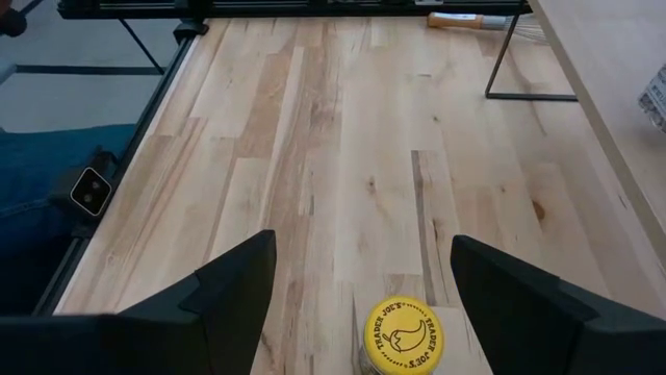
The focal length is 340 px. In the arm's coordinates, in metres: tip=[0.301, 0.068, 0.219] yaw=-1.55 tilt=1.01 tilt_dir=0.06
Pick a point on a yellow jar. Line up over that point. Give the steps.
Yellow jar: pixel (403, 335)
Spot straight below the gripper: (364, 340)
Offset right in the image ≈ 0.024 m
Offset up in the image ≈ 0.002 m
Image right, in the arm's axes = (cos(yaw), sin(yaw)) = (cos(-1.55), sin(-1.55)) = (0.021, -1.000)
Image up, in the arm's axes = (-sin(yaw), cos(yaw)) = (1.000, 0.021)
Move = offset right × image right + offset up × image up = 0.024 × (0.021, -1.000) + 0.002 × (1.000, 0.021) = (0.003, -0.024) m
Goal = tip + move = (0.301, 0.068) + (0.003, -0.024) = (0.304, 0.044) m
Distance to move = √(0.003² + (-0.024)²) = 0.024 m
Lined up to begin with (within 0.02 m)? 0.024 ≥ 0.02, so no
